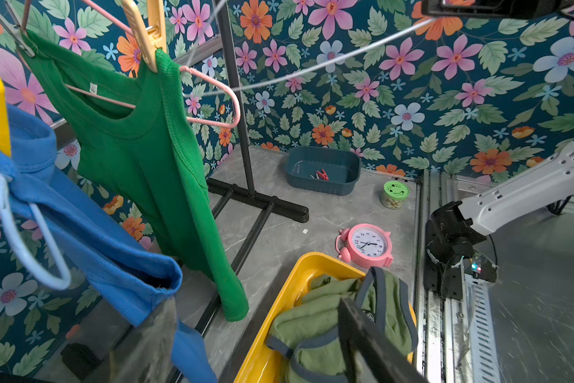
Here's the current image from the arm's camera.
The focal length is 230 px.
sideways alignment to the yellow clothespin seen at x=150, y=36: left 8.9 cm
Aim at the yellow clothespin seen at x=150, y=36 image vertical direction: up
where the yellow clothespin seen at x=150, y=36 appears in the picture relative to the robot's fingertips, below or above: above
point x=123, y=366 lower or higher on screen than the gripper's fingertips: lower
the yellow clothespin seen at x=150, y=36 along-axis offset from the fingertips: 15.3 cm
